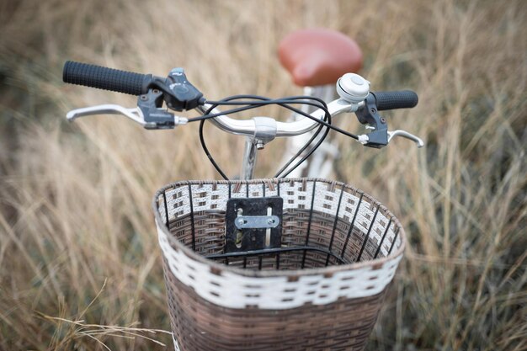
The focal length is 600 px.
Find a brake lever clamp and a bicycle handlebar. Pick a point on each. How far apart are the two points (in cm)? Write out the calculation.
Brake lever clamp: at (372, 124), depth ≈ 87.9 cm
Bicycle handlebar: at (254, 126), depth ≈ 83.0 cm
Gap in the image plane ≈ 17.2 cm
Depth gap = 87.9 − 83.0 = 4.9 cm
Straight-line distance = √(gap in the image plane² + depth gap²) = √(17.2² + 4.9²) = 17.9 cm
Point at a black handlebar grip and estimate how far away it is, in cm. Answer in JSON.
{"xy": [106, 78], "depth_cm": 82.8}
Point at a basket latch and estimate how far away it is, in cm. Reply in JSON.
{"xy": [253, 224], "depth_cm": 86.4}
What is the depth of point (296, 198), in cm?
89.5
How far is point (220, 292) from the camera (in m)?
0.698
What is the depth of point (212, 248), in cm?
90.4
